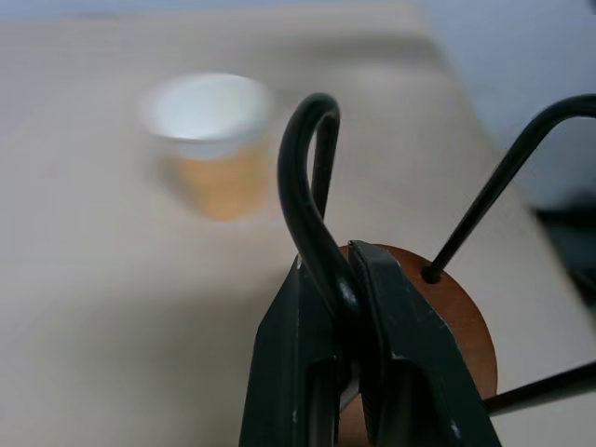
Pixel <208, 156> lies at roughly 22.2 cm from the camera.
In the depth comparison of pixel <245, 154> and pixel <350, 394>, the closer one is pixel <350, 394>.
The estimated distance from pixel <245, 154> to pixel <208, 156> is 2.3 cm.
From the lens, pixel <300, 182> is about 6.7 cm away.
